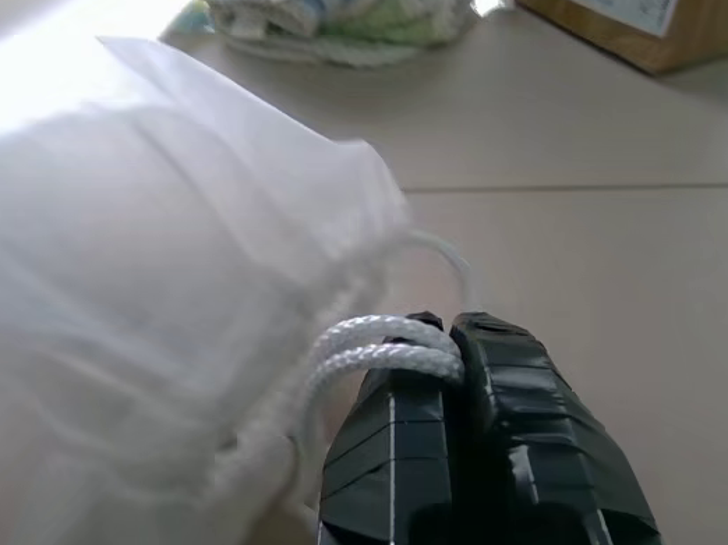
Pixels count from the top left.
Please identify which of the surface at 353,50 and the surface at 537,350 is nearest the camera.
The surface at 537,350 is the nearer one.
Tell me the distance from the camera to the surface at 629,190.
That's 7.5 inches.
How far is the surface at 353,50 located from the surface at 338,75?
Close to 0.6 inches.
